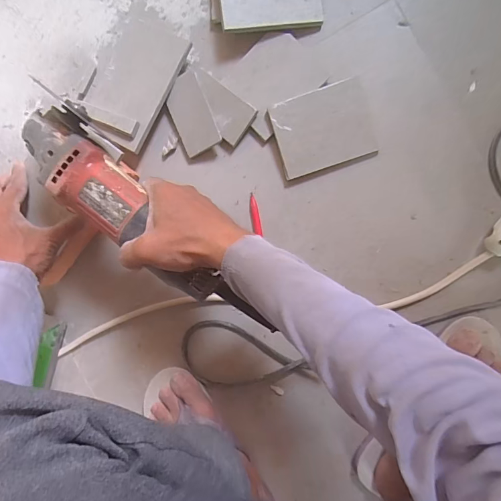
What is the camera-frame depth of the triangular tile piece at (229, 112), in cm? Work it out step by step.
Edge pixels: (194, 69), (256, 116)
Real span across the view ~ 9.7 cm
Apparent span = sqrt((256 - 194)**2 + (116 - 69)**2) = 78 px
Focal length ~ 370 px
Distance from the camera = focal length * real span / apparent span = 370 * 9.7 / 78 = 46.0 cm
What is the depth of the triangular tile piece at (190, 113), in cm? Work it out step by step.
Edge pixels: (177, 77), (207, 150)
Real span across the view ~ 9.8 cm
Apparent span = sqrt((207 - 177)**2 + (150 - 77)**2) = 79 px
Distance from the camera = focal length * real span / apparent span = 370 * 9.8 / 79 = 45.9 cm
